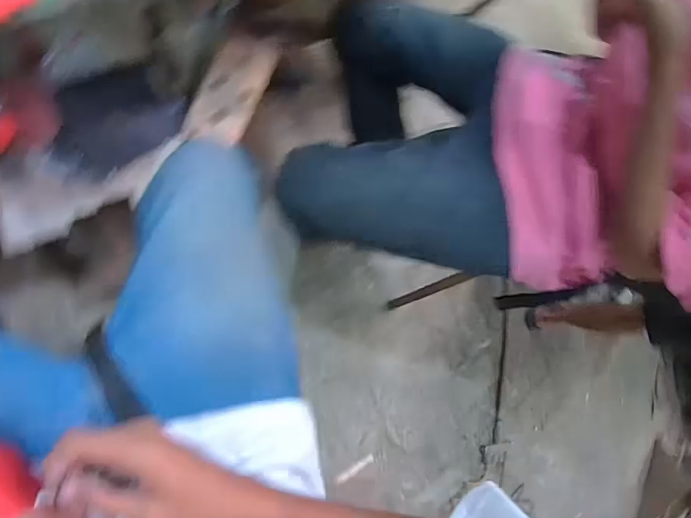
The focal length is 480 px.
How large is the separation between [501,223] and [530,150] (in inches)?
4.02

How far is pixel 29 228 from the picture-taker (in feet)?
1.81

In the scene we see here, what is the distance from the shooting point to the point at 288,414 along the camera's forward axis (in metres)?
0.40

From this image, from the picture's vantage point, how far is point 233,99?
28.57 inches

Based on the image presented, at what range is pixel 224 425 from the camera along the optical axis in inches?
14.40

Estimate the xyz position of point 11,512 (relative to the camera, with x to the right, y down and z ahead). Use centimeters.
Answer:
(-17.6, 14.1, 18.6)

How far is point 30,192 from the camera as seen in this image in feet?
1.81

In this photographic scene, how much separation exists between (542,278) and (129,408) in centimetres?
54.5

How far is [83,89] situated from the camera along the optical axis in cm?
59.8

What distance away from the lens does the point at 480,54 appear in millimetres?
688

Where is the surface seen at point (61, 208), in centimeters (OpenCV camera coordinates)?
(-38.8, -7.5, 57.2)

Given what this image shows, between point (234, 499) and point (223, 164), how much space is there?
34.5cm

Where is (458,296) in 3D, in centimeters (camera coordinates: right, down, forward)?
(30.6, 9.5, 125.7)

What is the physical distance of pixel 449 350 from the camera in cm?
123.6

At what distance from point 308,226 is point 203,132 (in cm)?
25.6

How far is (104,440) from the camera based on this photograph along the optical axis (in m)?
0.22
